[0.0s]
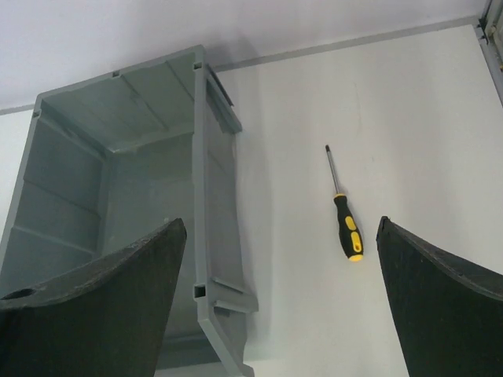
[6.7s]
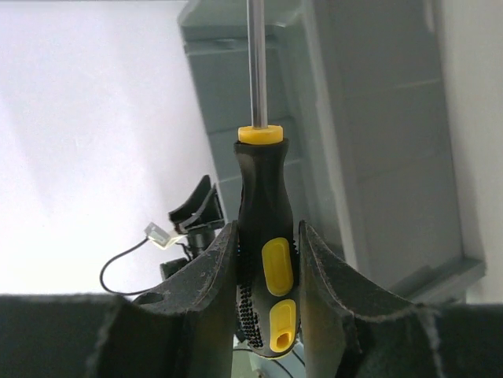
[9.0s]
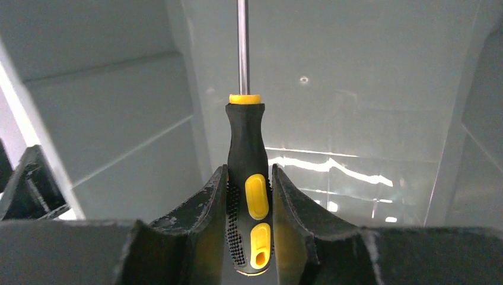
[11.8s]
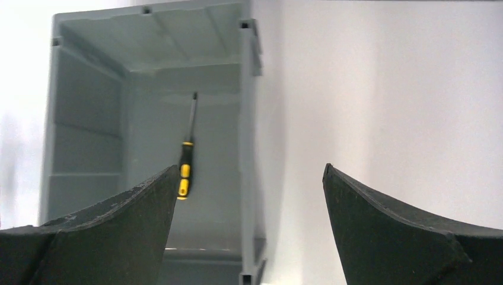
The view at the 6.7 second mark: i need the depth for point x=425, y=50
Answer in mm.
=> 301
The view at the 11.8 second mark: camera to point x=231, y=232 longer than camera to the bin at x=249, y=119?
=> Yep
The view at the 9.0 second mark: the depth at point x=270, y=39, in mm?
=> 239
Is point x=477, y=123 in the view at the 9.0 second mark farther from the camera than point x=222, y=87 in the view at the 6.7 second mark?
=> Nope
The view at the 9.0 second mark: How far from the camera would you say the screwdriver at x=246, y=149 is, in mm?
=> 127
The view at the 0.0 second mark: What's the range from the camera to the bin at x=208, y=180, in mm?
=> 417
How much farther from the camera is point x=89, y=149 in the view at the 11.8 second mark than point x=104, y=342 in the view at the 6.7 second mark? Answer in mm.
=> 378
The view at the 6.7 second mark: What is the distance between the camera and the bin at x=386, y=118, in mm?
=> 277
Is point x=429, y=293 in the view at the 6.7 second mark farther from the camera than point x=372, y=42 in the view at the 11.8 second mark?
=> Nope
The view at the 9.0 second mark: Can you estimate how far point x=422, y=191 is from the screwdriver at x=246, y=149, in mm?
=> 211
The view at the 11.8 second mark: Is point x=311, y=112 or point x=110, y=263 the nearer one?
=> point x=110, y=263
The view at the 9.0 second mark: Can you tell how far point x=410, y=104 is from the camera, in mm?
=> 220
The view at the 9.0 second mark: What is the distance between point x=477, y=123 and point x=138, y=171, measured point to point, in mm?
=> 270
